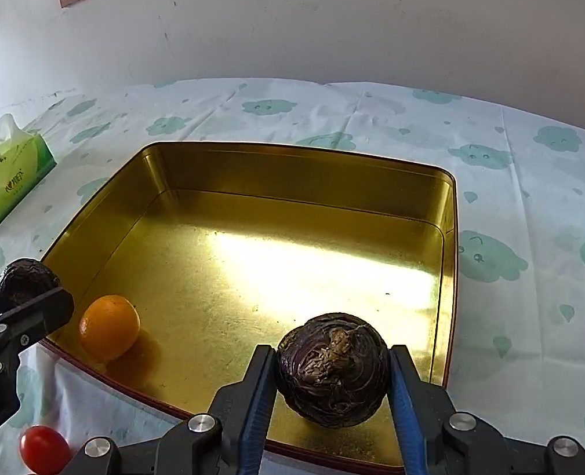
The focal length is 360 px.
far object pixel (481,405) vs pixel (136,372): pixel (136,372)
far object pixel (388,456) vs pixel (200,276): pixel (200,276)
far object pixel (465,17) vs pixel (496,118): pixel (465,17)
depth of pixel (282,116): 38.3 cm
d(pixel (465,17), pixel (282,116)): 31.9 cm
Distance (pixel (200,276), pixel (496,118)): 35.6 cm
